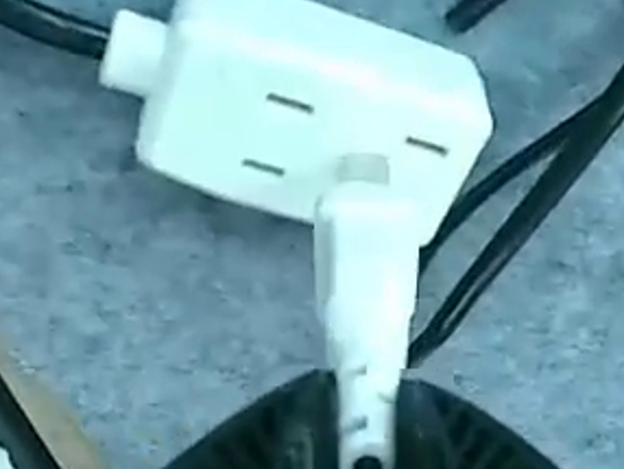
What's the camera's distance to the slim white two-prong plug at (367, 275) (centimeters)? No need to be exact. Say it as you would aloud.
thirteen centimetres
How far off is the point at (598, 326) from whoever took this picture (centimeters)? No need to be exact. Say it as you would aloud.
nineteen centimetres
Report the depth value at the point at (498, 398). (in centimeters) No need to be exact. Say it as you would aloud.
twenty centimetres
Which of these two is further from the camera: the point at (94, 11), the point at (520, 323)?
the point at (520, 323)
Straight-line distance, the white rectangular outlet block at (291, 101) to the slim white two-prong plug at (367, 275) (centimeters)? No need to be exact. Say it as you would aloud.
three centimetres
